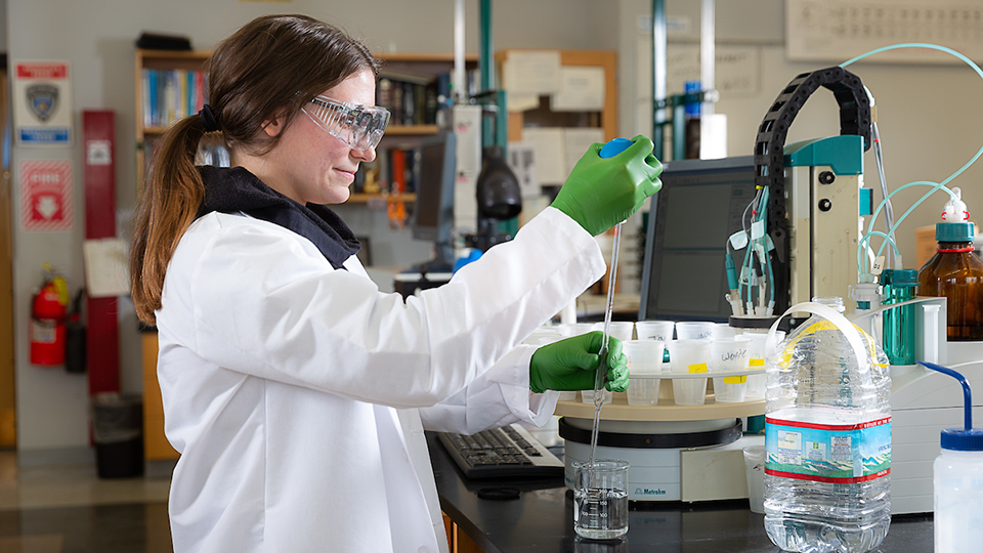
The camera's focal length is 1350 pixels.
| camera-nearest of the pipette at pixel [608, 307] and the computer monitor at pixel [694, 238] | the pipette |
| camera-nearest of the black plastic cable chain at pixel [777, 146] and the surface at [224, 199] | the surface at [224, 199] |
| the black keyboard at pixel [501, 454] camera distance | 1.84m |
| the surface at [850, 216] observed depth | 1.75m |
